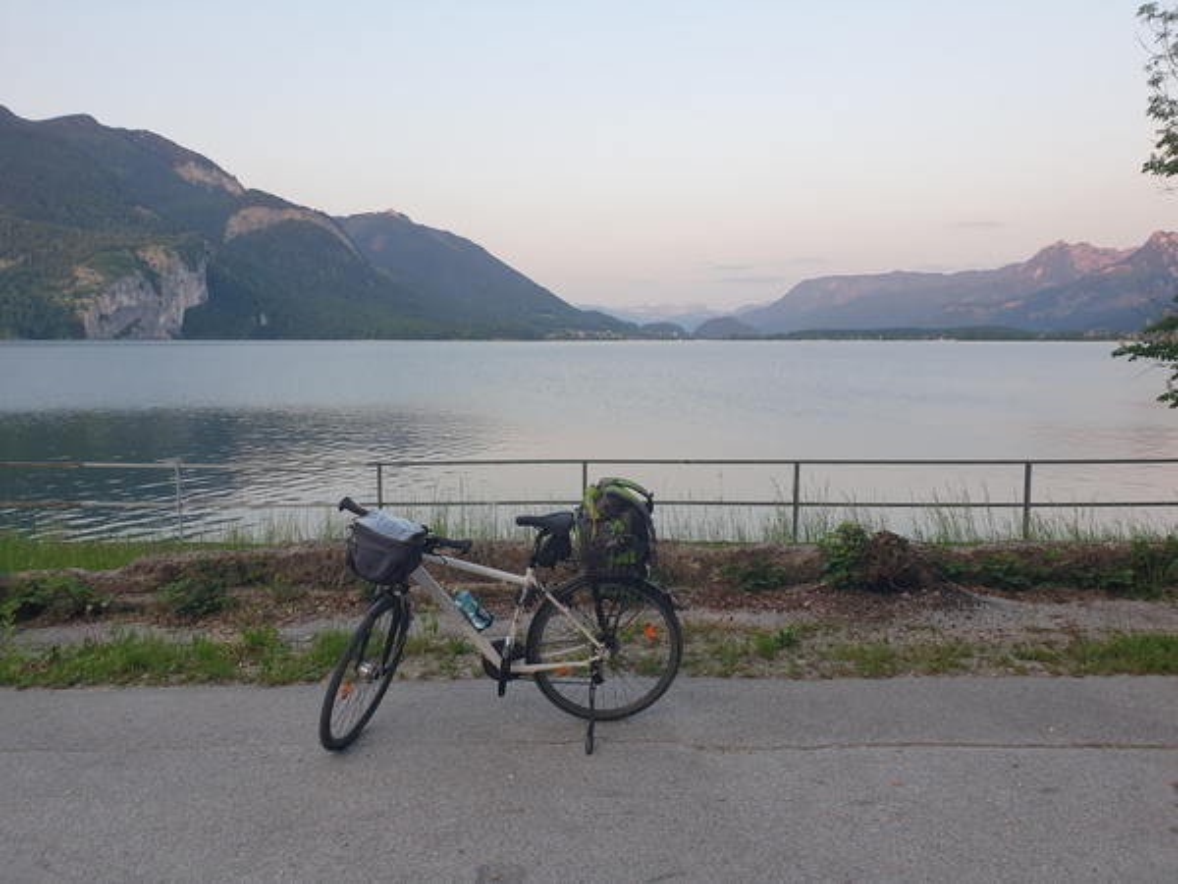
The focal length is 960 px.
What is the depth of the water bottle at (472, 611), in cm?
510.2
